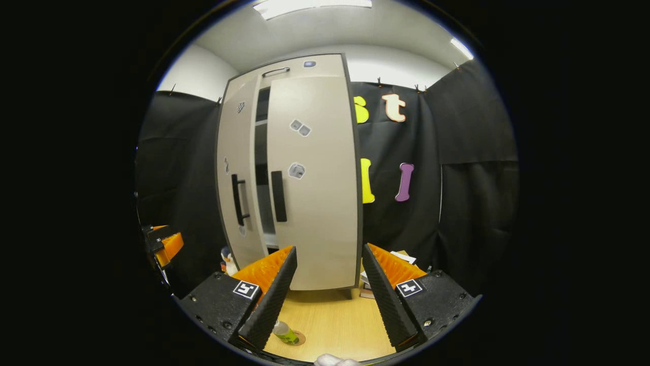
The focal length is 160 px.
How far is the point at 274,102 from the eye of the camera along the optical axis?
0.369 m

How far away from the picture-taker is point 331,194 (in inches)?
16.37

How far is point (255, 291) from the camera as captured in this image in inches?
2.53

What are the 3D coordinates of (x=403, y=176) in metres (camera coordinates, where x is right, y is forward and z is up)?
(0.550, 0.968, 0.148)

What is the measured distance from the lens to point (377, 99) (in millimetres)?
909

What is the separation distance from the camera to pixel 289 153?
0.398 meters

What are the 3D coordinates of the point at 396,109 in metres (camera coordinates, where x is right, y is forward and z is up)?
(0.563, 0.910, 0.769)

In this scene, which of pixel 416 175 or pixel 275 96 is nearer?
pixel 275 96

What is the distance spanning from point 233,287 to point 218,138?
1.919 ft

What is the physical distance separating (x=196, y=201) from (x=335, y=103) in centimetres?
104.0

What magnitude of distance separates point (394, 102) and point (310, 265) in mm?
1340

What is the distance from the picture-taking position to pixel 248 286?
2.63 inches

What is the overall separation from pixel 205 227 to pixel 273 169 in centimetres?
88.3

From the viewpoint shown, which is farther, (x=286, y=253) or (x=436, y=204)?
(x=436, y=204)

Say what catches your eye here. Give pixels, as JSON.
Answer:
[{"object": "round coaster", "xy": [302, 338]}]

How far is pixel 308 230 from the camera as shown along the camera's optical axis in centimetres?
43.1

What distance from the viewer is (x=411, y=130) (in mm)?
930

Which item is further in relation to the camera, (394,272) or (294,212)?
(294,212)
